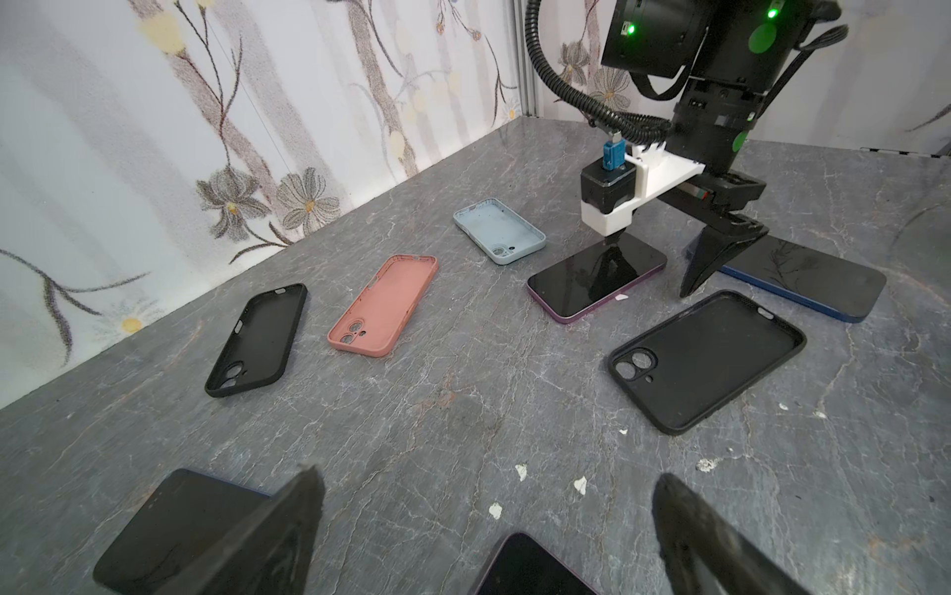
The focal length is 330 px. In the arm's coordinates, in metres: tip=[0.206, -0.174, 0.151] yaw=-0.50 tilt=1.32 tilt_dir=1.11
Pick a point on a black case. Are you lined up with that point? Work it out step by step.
Black case: at (711, 350)
Going straight down, the gripper lands at: (526, 594)
Error right in the image ~ 0.170 m
Error up in the image ~ 0.142 m
Image right, in the arm's axes = (cos(yaw), sin(yaw)) = (cos(-0.50), sin(-0.50)) = (0.878, -0.479)
Image up, in the arm's axes = (-sin(yaw), cos(yaw)) = (0.479, 0.878)
Move = error right * image right + error up * image up = 0.170 * (0.878, -0.479) + 0.142 * (0.479, 0.878) = (0.217, 0.043) m
Target = tip + move = (0.206, -0.174) + (0.217, 0.043) = (0.423, -0.131) m
Length of the move = sqrt(0.217**2 + 0.043**2) = 0.221 m
Lined up (within 0.02 m)? 0.221 >= 0.02, so no
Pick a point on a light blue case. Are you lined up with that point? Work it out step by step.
Light blue case: at (503, 234)
Going straight down, the gripper lands at: (526, 594)
Error right in the image ~ 0.005 m (measured parallel to the ground, though from here the point appears left of the landing spot)
Error up in the image ~ 0.355 m
Image right, in the arm's axes = (cos(yaw), sin(yaw)) = (cos(-0.50), sin(-0.50)) = (0.878, -0.479)
Image up, in the arm's axes = (-sin(yaw), cos(yaw)) = (0.479, 0.878)
Move = error right * image right + error up * image up = 0.005 * (0.878, -0.479) + 0.355 * (0.479, 0.878) = (0.174, 0.309) m
Target = tip + move = (0.206, -0.174) + (0.174, 0.309) = (0.380, 0.135) m
Length of the move = sqrt(0.174**2 + 0.309**2) = 0.355 m
Lined up (within 0.02 m)? 0.355 >= 0.02, so no
